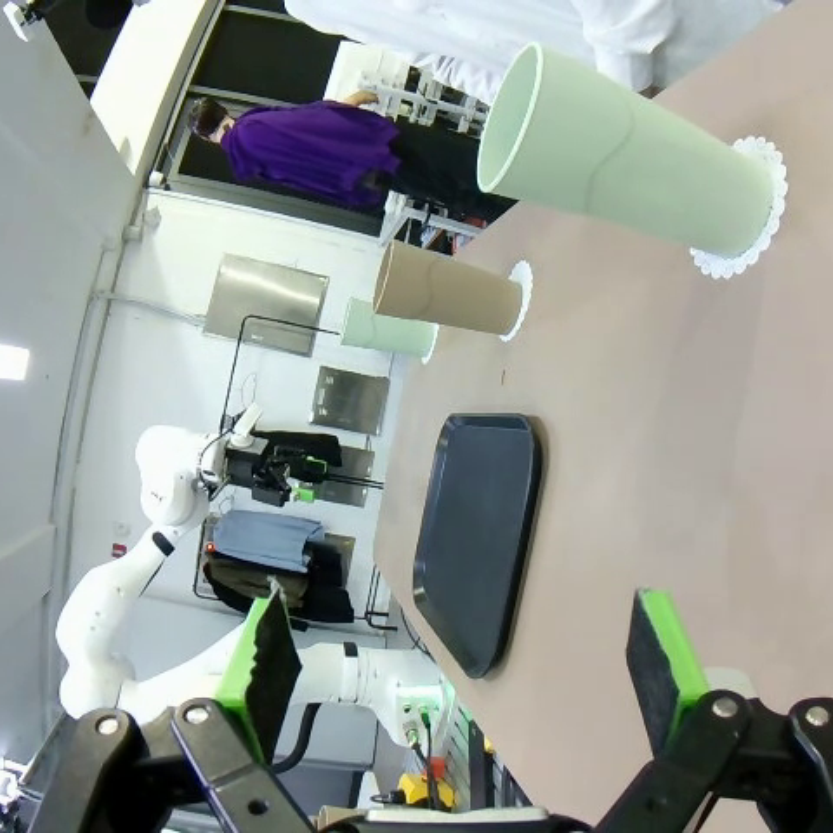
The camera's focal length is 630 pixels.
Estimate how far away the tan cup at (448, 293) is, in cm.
69.9
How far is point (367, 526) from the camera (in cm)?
446.2
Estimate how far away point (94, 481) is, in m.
4.11
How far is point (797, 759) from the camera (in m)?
0.08
